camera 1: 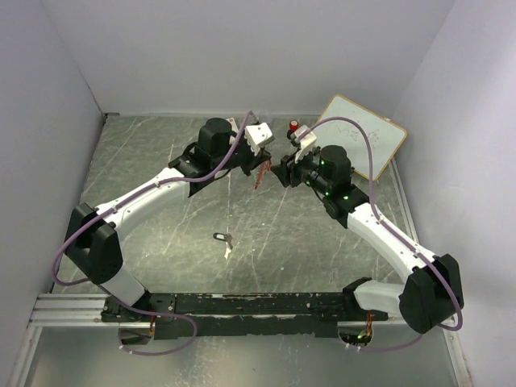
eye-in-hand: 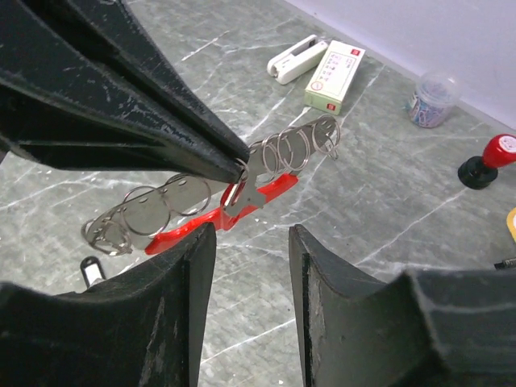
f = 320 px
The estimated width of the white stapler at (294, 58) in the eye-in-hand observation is 4.4 cm.
